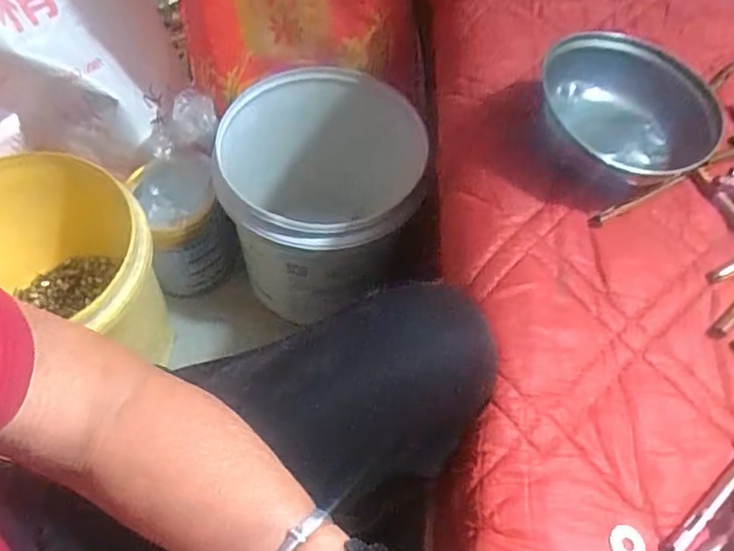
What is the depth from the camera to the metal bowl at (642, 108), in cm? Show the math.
Edges: (536, 117), (724, 117)
True span across the line of sight: about 14.4 cm
Apparent span = 724 - 536 = 188 px
Focal length: about 590 px
Depth = focal length * true span / apparent span = 590 * 14.4 / 188 = 45.2 cm
